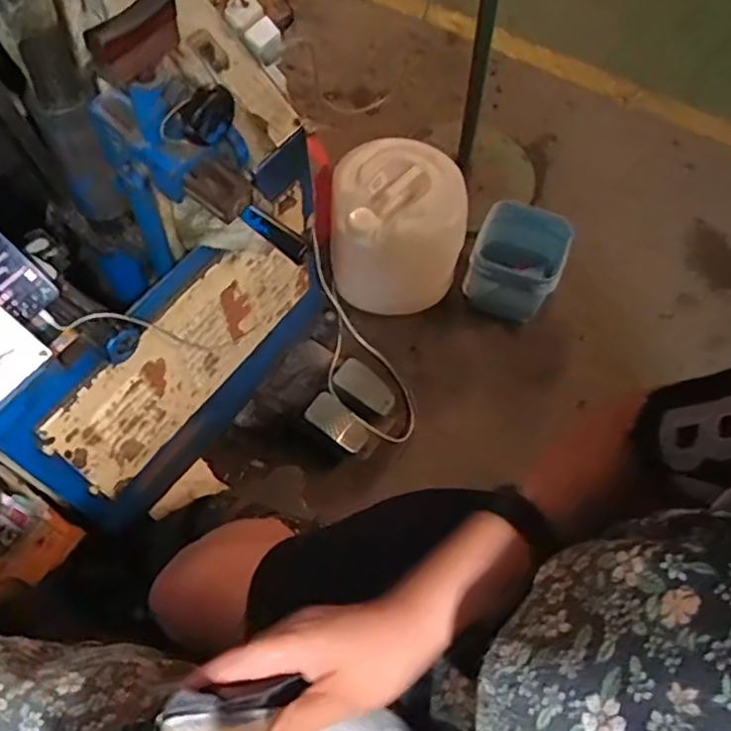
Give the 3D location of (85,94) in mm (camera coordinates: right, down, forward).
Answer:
(-317, -307, 726)

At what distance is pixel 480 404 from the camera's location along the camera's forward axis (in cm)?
151.9

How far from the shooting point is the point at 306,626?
0.400 meters

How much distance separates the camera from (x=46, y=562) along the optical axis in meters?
1.010

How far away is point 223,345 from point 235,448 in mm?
392

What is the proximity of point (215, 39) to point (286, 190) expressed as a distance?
24.7cm

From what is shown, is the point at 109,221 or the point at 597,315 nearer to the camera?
the point at 109,221

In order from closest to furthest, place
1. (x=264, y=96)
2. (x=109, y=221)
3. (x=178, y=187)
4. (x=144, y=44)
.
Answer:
(x=144, y=44) < (x=178, y=187) < (x=109, y=221) < (x=264, y=96)

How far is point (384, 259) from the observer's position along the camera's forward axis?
4.671 feet

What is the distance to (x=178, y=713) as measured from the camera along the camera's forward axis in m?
0.354

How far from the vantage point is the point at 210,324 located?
42.21 inches

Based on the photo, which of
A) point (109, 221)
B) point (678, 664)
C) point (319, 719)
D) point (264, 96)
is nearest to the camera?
point (678, 664)

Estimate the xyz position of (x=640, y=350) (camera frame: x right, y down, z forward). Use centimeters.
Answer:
(81.3, -4.5, 189.6)

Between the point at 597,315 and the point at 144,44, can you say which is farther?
the point at 597,315

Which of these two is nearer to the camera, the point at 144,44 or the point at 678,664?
the point at 678,664

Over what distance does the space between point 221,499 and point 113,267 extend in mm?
431

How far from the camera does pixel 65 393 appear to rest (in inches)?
33.97

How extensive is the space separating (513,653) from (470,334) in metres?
1.308

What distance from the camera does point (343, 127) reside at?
1793mm

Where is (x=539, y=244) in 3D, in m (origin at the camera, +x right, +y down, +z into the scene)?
(0.437, -0.305, 1.611)

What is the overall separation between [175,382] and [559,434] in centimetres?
89.6

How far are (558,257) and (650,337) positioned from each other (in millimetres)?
463

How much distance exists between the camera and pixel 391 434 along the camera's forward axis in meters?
1.452
